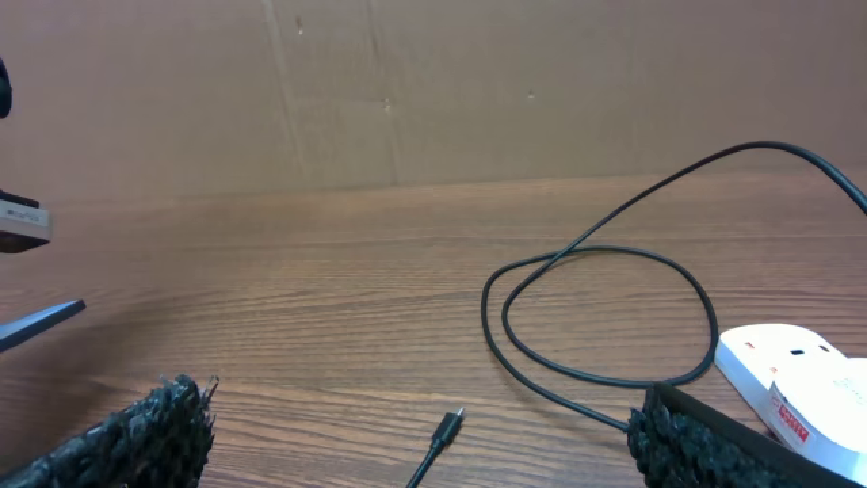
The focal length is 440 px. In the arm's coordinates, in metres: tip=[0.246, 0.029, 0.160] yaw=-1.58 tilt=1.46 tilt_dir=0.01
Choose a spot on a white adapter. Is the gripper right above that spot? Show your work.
White adapter: at (799, 381)
Where the gripper would land: below the image
Gap right in the image ≈ 0.192 m
Gap up in the image ≈ 0.106 m
Image right, in the arm's axes = (cos(yaw), sin(yaw)) = (cos(-1.58), sin(-1.58)) = (-0.009, -1.000)
Image up, in the arm's axes = (-sin(yaw), cos(yaw)) = (1.000, -0.009)
Move = gap right × image right + gap up × image up = 0.192 × (-0.009, -1.000) + 0.106 × (1.000, -0.009) = (0.104, -0.193) m
Goal = tip + move = (0.246, 0.029) + (0.104, -0.193) = (0.350, -0.164) m
Distance to move = √(0.104² + (-0.193)²) = 0.219 m
Lined up (within 0.02 m)? 0.219 ≥ 0.02, so no
